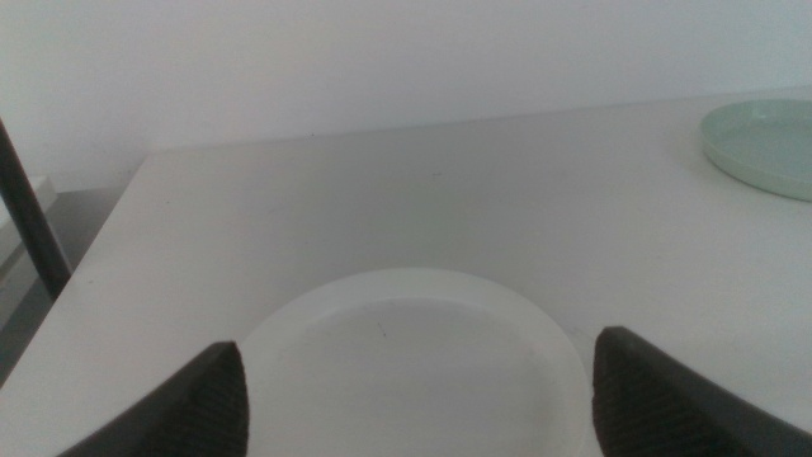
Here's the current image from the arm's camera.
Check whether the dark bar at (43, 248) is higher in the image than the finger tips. Yes.
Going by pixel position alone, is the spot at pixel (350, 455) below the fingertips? Yes.
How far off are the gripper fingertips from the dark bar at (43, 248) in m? 0.391 meters.
